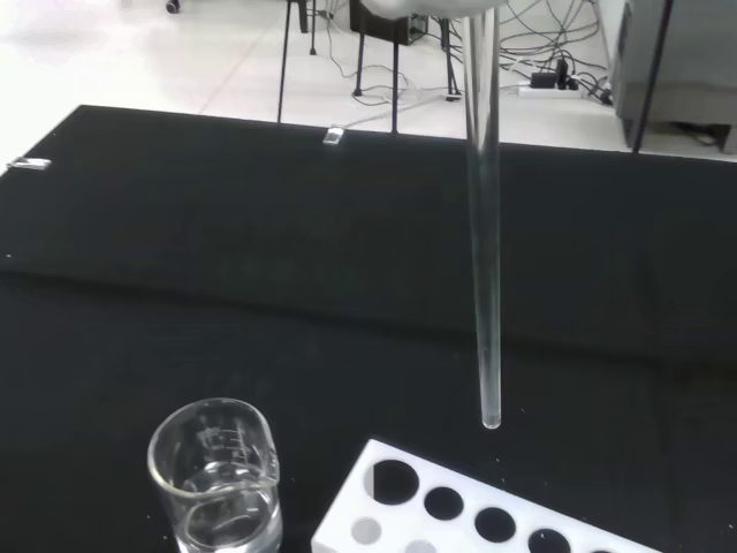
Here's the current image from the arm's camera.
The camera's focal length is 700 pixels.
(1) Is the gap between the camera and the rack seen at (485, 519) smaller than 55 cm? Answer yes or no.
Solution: Yes.
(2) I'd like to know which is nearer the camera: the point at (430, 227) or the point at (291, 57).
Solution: The point at (430, 227).
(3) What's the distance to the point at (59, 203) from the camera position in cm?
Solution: Around 74.5 cm.
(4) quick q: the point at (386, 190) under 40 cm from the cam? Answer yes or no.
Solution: No.
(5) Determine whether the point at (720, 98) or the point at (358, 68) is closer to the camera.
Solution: The point at (720, 98).
